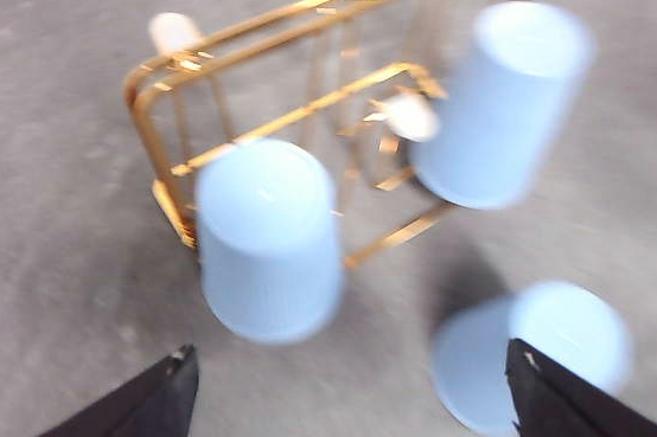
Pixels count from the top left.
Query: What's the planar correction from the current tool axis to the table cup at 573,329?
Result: The gripper should go 9.9 cm right and 5.8 cm down.
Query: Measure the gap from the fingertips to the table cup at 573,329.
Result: Around 15.9 cm, I'd say.
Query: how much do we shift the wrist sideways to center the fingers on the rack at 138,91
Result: It comes to 9.1 cm left.
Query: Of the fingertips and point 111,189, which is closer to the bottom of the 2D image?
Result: The fingertips are closer to the bottom edge than point 111,189.
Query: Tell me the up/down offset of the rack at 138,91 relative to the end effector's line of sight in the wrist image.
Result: Target offset 4.6 cm up.
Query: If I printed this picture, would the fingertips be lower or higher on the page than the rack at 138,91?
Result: In the picture, the fingertips appear lower than the rack at 138,91.
